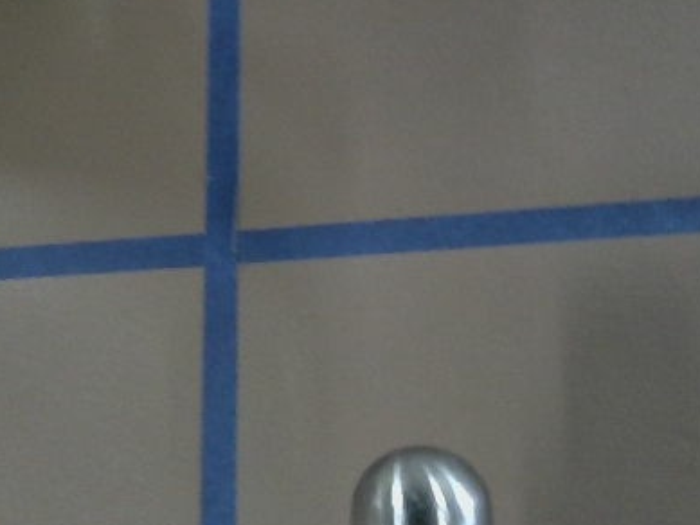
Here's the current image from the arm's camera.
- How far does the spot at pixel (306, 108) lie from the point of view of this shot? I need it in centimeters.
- Around 24.4 cm.
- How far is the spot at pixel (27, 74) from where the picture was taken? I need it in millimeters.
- I'd say 262 mm.
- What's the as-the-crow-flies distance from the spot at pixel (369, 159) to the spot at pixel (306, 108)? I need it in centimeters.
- Looks like 2.4 cm.
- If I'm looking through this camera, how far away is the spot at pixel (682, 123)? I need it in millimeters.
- 225 mm.
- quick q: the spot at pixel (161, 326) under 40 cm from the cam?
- yes
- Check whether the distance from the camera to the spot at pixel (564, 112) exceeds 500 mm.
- no
